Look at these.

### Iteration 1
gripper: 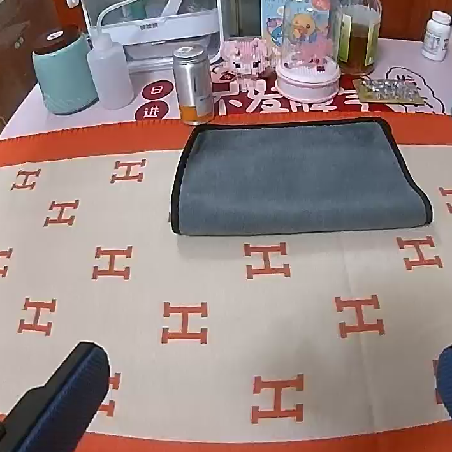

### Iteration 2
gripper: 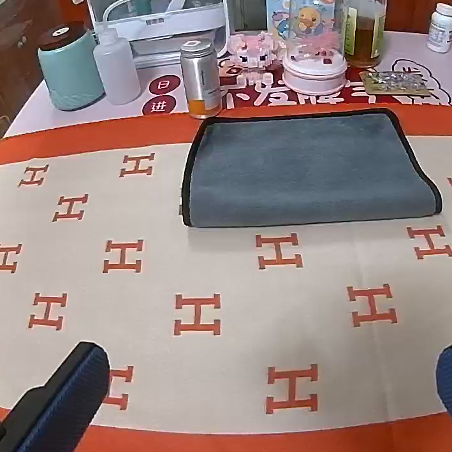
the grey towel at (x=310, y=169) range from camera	479 millimetres.
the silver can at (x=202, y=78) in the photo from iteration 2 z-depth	514 millimetres.
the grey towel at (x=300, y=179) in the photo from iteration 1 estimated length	298 millimetres.
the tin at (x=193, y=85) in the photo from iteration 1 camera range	514 millimetres.
